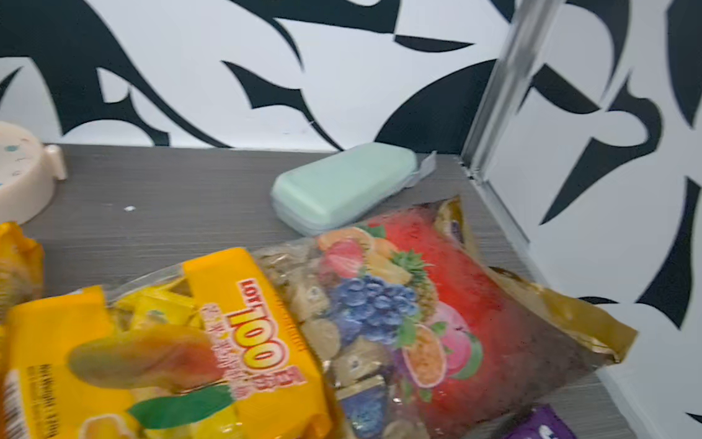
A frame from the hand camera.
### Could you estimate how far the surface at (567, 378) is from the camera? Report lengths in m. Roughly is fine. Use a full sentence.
The surface at (567, 378) is at a depth of 0.30 m.

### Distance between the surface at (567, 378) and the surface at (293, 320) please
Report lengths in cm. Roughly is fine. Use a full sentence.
A straight line from the surface at (567, 378) to the surface at (293, 320) would be 20 cm long.

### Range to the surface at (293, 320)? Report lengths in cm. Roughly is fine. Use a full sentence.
The depth of the surface at (293, 320) is 28 cm.

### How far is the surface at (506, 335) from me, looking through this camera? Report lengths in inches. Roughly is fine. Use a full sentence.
In this image, the depth of the surface at (506, 335) is roughly 11 in.

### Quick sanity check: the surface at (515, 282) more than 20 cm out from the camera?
Yes.

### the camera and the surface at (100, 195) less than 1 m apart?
Yes.

